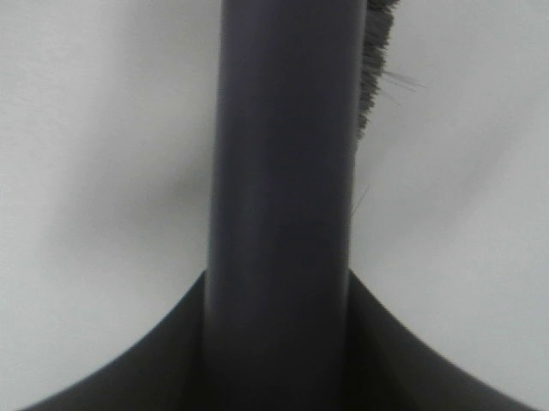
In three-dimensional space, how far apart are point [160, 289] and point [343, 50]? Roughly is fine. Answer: 12 cm
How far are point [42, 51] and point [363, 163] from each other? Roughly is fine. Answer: About 12 cm, straight-line.
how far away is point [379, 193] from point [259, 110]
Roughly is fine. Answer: About 11 cm apart.
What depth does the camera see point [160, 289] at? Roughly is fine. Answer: About 16 cm from the camera.
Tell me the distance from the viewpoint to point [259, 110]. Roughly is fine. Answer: Maybe 8 cm.
